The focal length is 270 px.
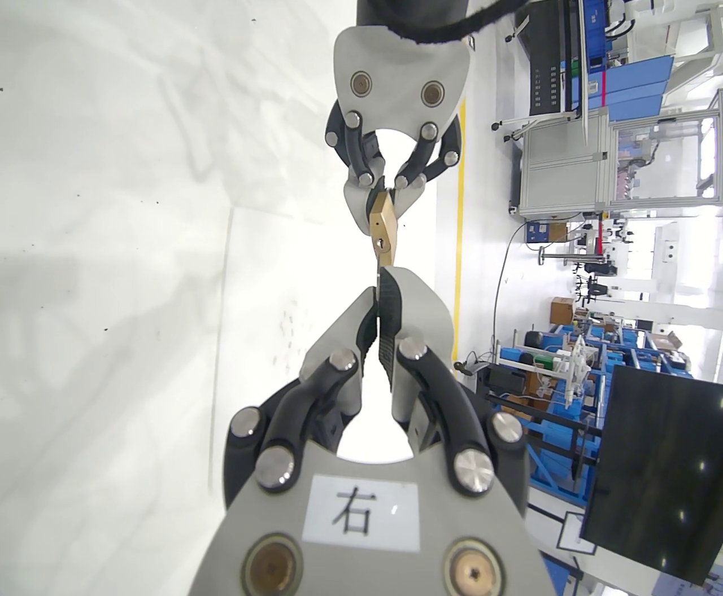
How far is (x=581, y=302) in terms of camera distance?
644.1 centimetres

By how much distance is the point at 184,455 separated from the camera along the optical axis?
0.806ft

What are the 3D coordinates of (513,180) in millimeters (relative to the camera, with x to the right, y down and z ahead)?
(1683, -1178, 2991)

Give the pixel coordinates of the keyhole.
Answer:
(381, 243)

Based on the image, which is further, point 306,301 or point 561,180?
point 561,180

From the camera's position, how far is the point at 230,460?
0.216 ft

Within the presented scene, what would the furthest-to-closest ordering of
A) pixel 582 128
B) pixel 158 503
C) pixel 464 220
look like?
pixel 582 128
pixel 464 220
pixel 158 503

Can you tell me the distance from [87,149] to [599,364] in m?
5.735

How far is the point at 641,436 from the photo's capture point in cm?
157.1

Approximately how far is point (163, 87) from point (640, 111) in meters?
7.585

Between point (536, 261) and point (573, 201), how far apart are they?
1586 millimetres

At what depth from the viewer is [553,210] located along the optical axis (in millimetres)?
2816

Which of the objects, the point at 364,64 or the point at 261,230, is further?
the point at 261,230

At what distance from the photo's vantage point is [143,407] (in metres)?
0.221

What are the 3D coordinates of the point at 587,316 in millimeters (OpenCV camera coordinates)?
(5119, 742, 5997)

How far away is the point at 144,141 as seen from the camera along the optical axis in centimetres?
20.4

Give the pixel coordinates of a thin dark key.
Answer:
[378, 272]

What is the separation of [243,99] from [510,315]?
369.9 cm

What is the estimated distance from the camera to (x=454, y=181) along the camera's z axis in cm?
203.6
